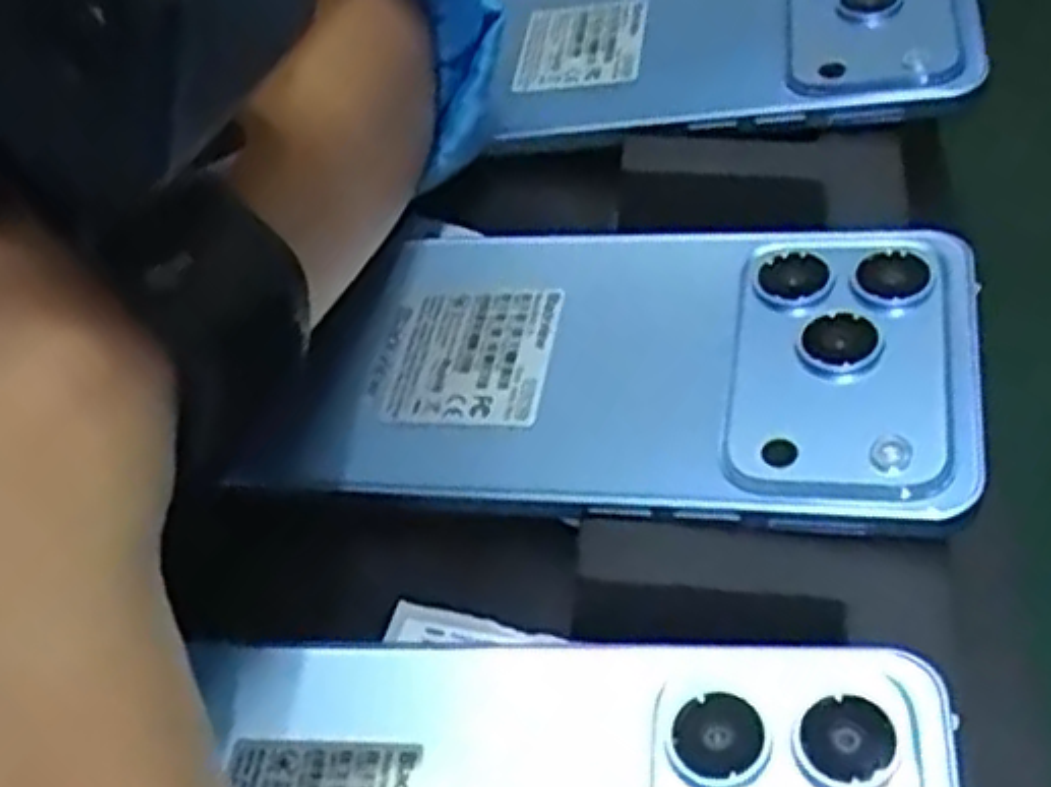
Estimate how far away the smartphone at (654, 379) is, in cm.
25.0
